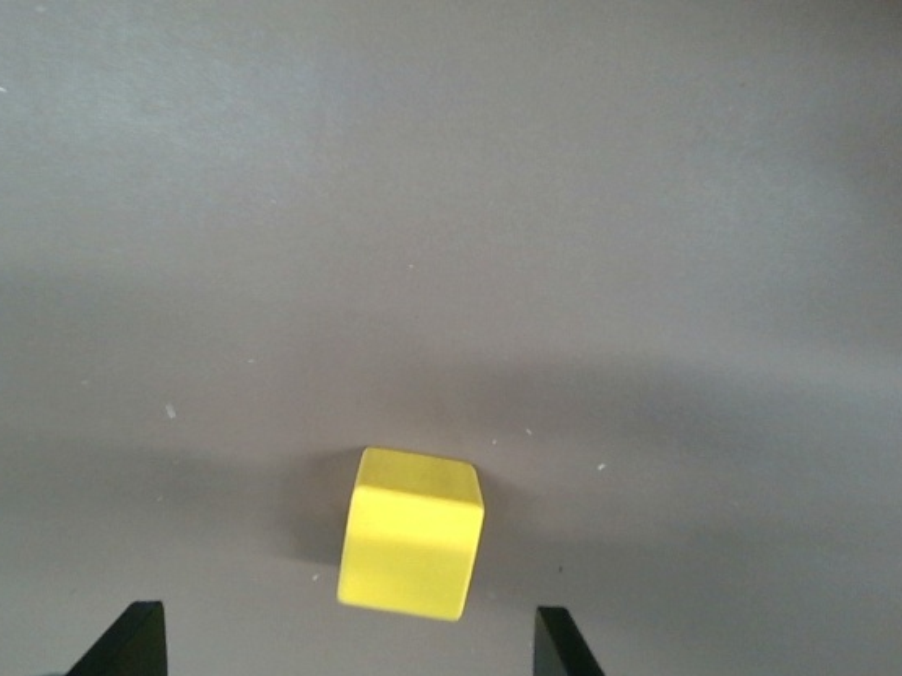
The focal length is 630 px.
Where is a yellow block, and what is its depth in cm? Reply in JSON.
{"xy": [416, 504], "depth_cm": 23.5}
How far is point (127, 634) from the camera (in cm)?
13.1
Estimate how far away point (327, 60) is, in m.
0.241
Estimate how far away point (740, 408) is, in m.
0.271
